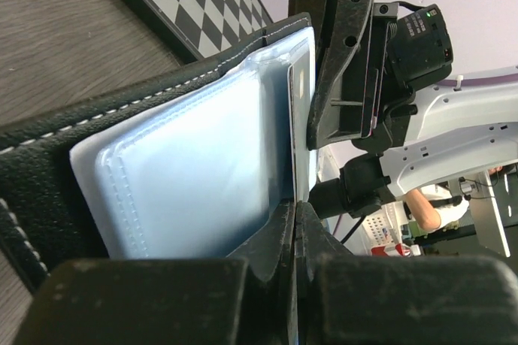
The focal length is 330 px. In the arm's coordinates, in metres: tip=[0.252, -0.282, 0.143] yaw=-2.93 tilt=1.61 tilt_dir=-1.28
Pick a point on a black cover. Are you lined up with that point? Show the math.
Black cover: pixel (37, 219)
Where the gripper would land if lowered straight down: (97, 269)
Gap right in the image ≈ -0.083 m
Gap up in the image ≈ -0.058 m, after correcting for the viewing angle (in raw pixels, the point is above the landing spot)
Image right, in the arm's axes = (cos(yaw), sin(yaw)) = (cos(-2.93), sin(-2.93)) = (-0.978, -0.210)
Image up, in the arm's axes = (-sin(yaw), cos(yaw)) = (0.210, -0.978)
Move = gap right * image right + gap up * image up = -0.083 * (-0.978, -0.210) + (-0.058) * (0.210, -0.978) = (0.069, 0.074) m
New position = tip + move = (0.252, -0.282) + (0.069, 0.074) = (0.321, -0.208) m
Distance to move = sqrt(0.069^2 + 0.074^2) = 0.101 m
Lined up (within 0.02 m)? 0.101 >= 0.02, so no
